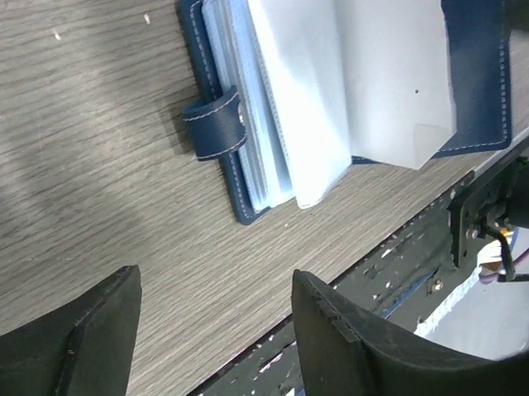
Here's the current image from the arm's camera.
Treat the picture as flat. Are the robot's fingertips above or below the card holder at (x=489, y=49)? below
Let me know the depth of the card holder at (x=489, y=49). 19.0 centimeters
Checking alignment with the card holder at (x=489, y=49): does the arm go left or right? right
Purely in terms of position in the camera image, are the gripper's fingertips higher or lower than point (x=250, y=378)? higher
